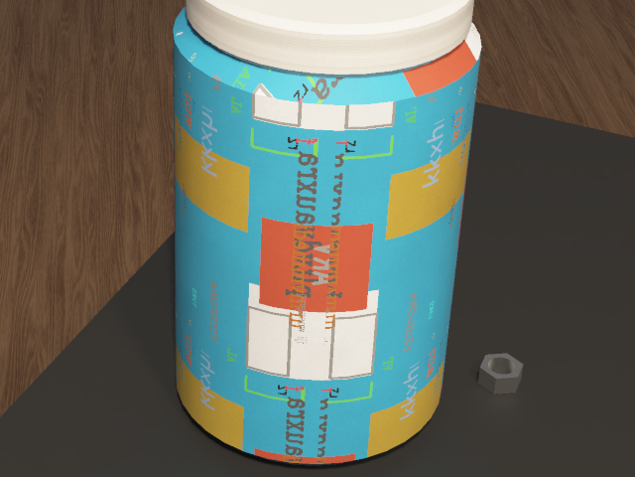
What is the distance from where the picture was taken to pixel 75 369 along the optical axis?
1.600 ft

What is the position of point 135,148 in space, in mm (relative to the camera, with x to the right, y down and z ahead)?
(-192, -95, 1573)

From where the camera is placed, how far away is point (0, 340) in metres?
1.285

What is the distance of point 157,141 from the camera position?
5.209ft

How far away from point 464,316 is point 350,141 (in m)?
0.153

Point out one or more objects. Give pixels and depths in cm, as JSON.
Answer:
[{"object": "nut", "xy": [500, 374], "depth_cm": 48.5}]

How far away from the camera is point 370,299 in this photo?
0.416 m

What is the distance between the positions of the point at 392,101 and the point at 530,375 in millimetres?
149

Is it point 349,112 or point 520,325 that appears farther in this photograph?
point 520,325

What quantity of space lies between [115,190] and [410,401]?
1.083 metres

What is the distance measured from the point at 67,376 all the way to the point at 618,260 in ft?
0.690

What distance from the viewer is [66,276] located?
137.0cm

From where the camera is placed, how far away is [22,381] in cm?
124.0

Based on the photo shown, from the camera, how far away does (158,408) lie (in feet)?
1.551

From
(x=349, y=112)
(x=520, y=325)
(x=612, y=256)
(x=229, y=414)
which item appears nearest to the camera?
(x=349, y=112)

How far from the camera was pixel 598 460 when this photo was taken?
0.462 m

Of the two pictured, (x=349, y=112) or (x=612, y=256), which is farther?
(x=612, y=256)

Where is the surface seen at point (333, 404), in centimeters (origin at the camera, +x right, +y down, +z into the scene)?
(0.5, 4.8, 43.4)
